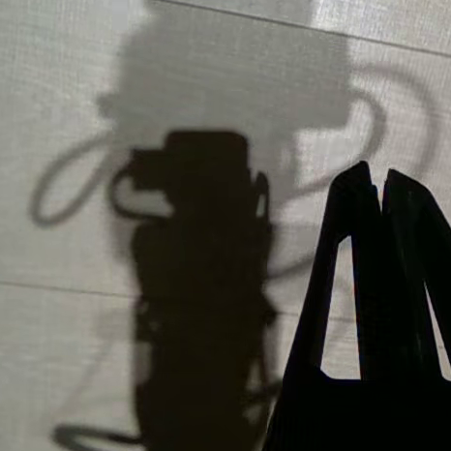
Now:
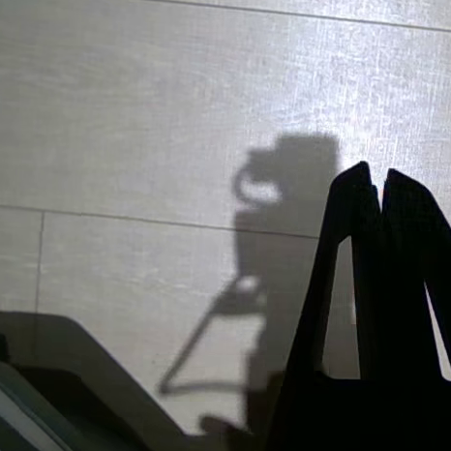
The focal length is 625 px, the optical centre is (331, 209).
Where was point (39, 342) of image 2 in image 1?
out of view
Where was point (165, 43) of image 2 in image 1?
out of view
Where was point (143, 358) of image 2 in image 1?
out of view
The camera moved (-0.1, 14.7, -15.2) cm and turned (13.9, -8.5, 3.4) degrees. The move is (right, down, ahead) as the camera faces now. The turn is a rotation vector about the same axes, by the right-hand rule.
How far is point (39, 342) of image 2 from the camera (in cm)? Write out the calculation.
In image 1: out of view, so can't triangulate
Depth by eye ≈ 56.9 cm
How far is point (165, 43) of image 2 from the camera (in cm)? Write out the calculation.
In image 1: out of view, so can't triangulate
Depth by eye ≈ 54.9 cm
